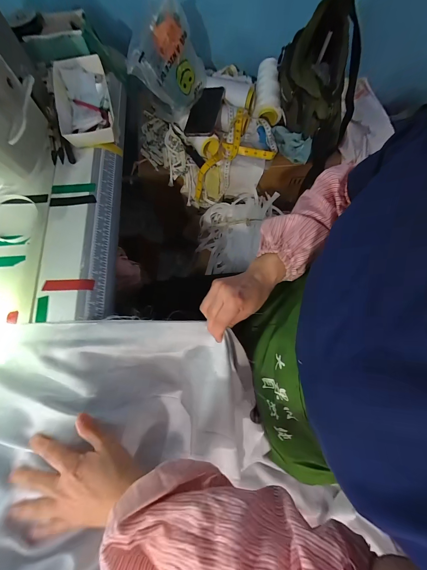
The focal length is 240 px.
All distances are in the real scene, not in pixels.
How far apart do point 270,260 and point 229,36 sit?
0.81 meters

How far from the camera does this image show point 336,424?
211mm

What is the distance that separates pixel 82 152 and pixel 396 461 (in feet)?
1.97

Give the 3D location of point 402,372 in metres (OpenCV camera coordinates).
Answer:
(0.141, 0.065, 0.175)

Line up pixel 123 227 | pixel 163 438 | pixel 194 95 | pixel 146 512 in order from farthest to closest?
pixel 123 227 → pixel 194 95 → pixel 163 438 → pixel 146 512

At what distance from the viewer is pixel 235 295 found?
0.33 m

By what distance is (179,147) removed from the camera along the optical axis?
65.5cm

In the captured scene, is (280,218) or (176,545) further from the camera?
(280,218)

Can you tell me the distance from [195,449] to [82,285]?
0.31 m

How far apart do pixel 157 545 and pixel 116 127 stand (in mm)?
630

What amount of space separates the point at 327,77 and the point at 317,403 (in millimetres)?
710

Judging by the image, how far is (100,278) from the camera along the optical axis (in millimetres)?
384

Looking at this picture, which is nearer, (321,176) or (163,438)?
(321,176)

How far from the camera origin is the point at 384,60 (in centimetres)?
75.3

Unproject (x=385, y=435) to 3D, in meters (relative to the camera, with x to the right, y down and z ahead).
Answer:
(0.129, 0.113, 0.177)

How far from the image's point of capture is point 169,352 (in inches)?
15.47

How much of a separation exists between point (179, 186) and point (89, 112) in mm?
285

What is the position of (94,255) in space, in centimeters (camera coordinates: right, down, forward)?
(-19.6, -4.8, 38.7)

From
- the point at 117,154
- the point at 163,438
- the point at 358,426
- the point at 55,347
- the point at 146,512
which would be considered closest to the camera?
the point at 358,426

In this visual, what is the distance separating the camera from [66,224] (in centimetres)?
40.1

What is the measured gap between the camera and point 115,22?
626 millimetres

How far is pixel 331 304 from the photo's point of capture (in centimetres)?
24.5
